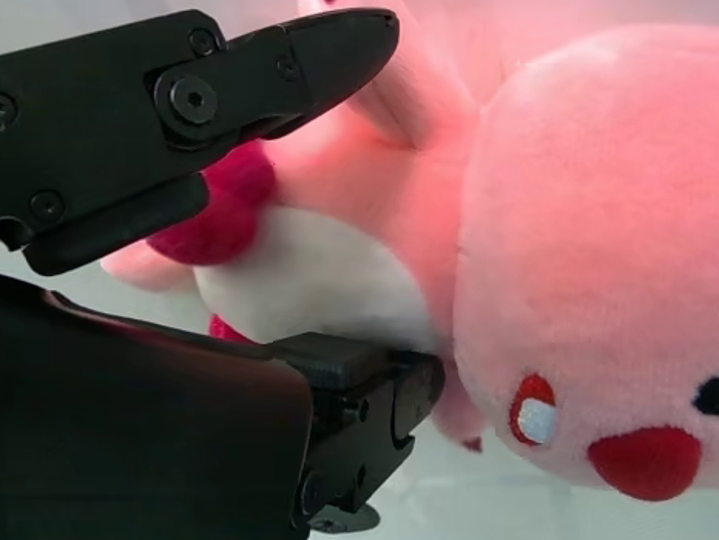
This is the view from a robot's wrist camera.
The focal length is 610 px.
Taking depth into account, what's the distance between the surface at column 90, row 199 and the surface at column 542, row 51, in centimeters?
About 13.3 cm.
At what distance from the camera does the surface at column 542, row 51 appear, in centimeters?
Maybe 16.5 cm.
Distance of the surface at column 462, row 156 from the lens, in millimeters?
141 mm.
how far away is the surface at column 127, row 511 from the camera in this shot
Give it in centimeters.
I'd say 6.5 cm.
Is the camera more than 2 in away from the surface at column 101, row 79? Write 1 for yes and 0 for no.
1
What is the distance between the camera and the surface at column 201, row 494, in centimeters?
It's roughly 7.2 cm from the lens.
